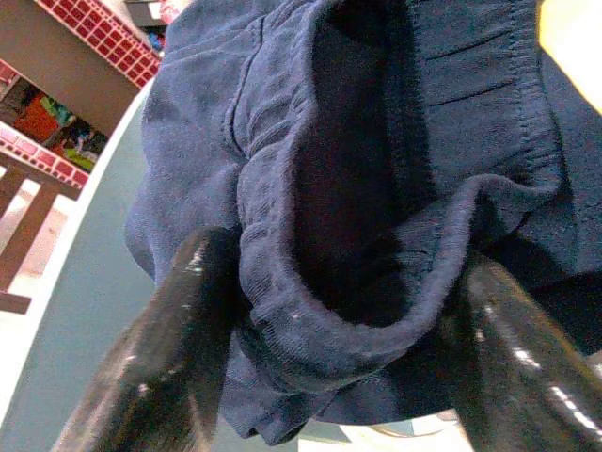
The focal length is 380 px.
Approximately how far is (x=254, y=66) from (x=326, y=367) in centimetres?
10.1

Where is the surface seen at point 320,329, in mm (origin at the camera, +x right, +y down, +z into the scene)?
(3, 17, 63)

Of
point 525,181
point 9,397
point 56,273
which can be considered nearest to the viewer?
point 525,181

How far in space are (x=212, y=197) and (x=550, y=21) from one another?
0.355ft

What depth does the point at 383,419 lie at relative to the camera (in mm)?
118

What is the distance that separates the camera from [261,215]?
0.079m

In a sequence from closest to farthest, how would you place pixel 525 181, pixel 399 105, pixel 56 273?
1. pixel 525 181
2. pixel 399 105
3. pixel 56 273

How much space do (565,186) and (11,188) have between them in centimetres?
116.2

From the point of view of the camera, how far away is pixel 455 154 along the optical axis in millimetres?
103

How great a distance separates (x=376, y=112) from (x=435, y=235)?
0.048 m

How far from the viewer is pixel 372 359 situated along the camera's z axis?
2.50 inches

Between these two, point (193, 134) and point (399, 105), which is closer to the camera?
point (399, 105)

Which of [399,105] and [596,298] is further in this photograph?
[399,105]

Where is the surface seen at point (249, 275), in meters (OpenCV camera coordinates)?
(-0.011, 0.010, 0.075)

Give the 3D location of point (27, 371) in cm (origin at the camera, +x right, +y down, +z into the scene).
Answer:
(-14.6, 7.8, 19.9)

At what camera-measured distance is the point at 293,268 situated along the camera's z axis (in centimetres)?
7.0

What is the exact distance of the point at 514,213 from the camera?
8.9 centimetres

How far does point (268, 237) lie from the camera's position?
0.244 ft

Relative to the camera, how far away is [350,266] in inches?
3.56

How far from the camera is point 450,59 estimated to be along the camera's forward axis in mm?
109

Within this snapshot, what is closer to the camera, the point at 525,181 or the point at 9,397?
the point at 525,181

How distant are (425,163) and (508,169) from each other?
0.071 ft

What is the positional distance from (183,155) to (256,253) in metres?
0.079
